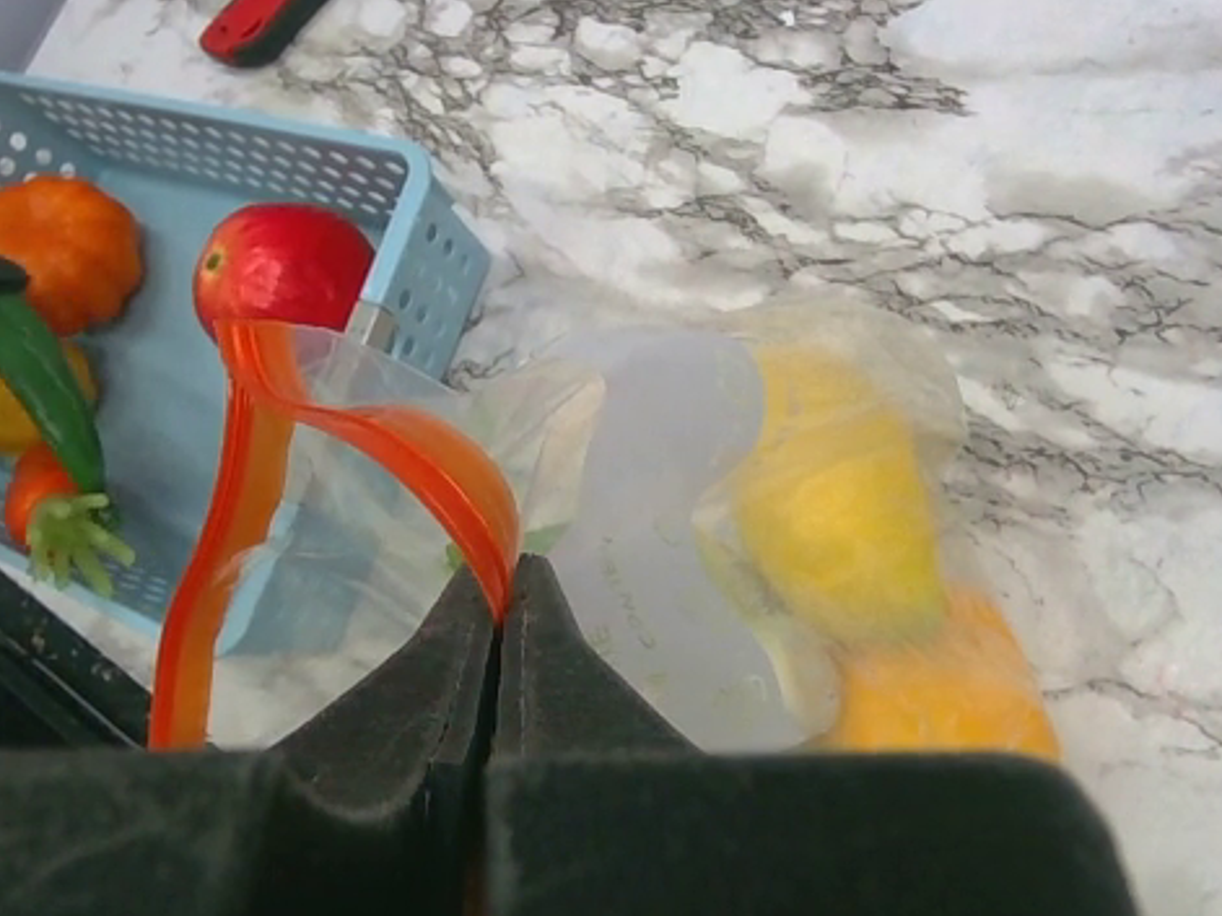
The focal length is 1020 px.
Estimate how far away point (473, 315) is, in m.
0.458
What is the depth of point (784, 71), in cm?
43.0
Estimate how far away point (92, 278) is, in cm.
50.1
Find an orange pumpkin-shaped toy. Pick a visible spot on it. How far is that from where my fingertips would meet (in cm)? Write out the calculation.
Where the fingertips would meet: pixel (509, 581), depth ≈ 14.9 cm
Orange pumpkin-shaped toy: pixel (73, 240), depth ≈ 49.5 cm
Ahead = object depth - fingertip depth = 49.5 - 14.9 = 34.6 cm
Right of the fingertips ≈ -22.7 cm
Down from the fingertips ≈ -12.1 cm
Total distance = √(ahead² + right² + down²) = √(34.6² + (-22.7)² + (-12.1)²) = 43.1 cm
